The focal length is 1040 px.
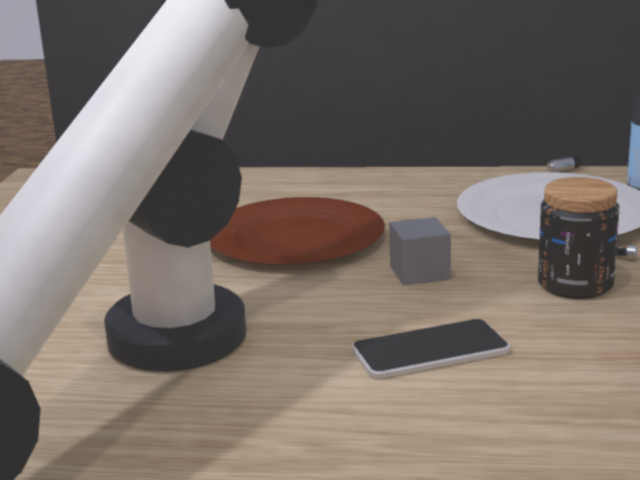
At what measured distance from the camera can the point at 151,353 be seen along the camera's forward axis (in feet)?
3.31

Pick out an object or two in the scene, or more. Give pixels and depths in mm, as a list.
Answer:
- plug (563, 164): 1506 mm
- phone (429, 348): 1023 mm

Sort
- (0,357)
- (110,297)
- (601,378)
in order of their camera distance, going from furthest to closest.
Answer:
(110,297), (601,378), (0,357)

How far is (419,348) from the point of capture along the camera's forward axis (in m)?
1.02

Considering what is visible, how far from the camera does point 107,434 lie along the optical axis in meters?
0.92

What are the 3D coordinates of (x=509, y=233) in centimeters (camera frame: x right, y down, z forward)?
(23.0, -0.8, 126.4)

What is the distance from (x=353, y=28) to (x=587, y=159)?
448 millimetres

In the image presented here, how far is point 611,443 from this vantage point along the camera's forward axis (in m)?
0.87

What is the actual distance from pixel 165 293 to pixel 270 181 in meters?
0.55

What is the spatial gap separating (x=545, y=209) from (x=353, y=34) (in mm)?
688

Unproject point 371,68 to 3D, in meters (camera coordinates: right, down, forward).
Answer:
(0.085, -0.284, 1.722)

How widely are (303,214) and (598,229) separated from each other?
43.2 cm

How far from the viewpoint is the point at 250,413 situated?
3.088ft

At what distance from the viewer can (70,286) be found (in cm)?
79.0

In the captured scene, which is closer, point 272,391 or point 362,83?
point 272,391

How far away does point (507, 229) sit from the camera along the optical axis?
4.230 feet

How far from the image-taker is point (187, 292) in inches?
40.19

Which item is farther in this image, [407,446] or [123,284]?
[123,284]
